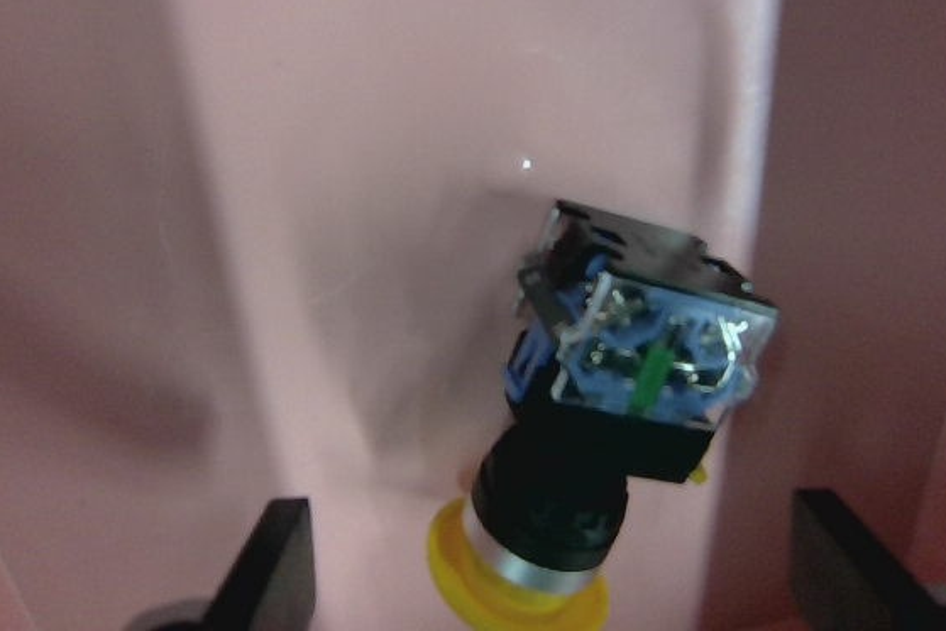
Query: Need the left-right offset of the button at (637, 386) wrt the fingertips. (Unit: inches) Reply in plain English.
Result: The left-right offset of the button at (637, 386) with respect to the end effector is 0.5 in right.
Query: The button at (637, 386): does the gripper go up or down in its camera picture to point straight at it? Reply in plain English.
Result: In the wrist camera frame, the gripper points at the button at (637, 386) by going up.
